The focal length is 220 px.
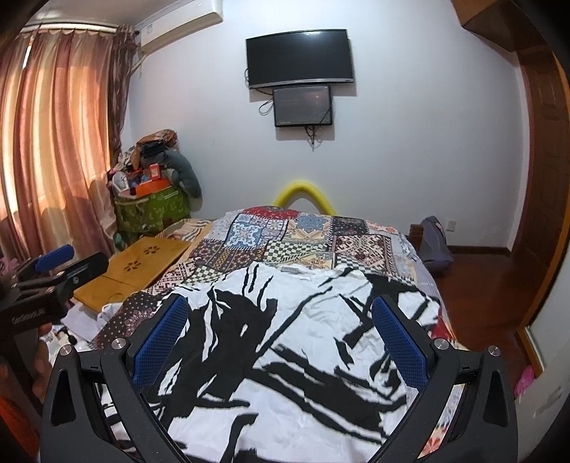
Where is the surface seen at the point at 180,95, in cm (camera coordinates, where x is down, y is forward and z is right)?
(-120.7, 147.1, -83.5)

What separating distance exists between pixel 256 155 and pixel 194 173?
1.932 feet

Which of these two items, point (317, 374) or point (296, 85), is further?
point (296, 85)

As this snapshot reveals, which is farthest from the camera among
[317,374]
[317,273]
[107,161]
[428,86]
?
[107,161]

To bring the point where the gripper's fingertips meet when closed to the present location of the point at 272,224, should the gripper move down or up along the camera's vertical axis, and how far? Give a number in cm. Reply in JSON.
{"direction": "up", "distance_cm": 8.6}

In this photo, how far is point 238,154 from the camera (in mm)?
1597

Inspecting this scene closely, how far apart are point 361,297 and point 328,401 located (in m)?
0.229

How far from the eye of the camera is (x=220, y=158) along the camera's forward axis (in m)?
1.645

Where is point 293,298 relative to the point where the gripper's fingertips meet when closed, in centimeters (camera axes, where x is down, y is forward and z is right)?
(8.8, 29.7, 3.0)

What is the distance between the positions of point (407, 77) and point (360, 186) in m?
0.933

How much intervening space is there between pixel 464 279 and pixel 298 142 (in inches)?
63.63

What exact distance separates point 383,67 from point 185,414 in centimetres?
185.0

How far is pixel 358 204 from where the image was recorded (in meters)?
1.551

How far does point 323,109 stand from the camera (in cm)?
125.0

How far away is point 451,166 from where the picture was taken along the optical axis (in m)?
1.225

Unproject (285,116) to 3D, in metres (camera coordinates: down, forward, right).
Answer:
(-0.808, 1.326, 0.049)

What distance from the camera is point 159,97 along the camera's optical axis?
1506 millimetres

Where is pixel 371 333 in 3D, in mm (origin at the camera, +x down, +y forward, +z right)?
(163, 323, 157)

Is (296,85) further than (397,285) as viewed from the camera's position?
Yes

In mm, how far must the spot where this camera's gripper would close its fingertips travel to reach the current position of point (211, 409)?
198

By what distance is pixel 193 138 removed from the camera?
1614mm

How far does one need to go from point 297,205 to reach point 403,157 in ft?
2.888

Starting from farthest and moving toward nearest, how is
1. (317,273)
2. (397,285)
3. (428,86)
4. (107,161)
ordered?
(107,161)
(428,86)
(317,273)
(397,285)

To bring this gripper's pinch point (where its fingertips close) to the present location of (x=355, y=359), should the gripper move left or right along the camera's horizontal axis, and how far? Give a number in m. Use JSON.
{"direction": "right", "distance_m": 0.123}

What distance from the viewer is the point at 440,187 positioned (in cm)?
132.3

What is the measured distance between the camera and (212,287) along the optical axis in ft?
1.659

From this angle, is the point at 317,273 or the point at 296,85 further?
the point at 296,85
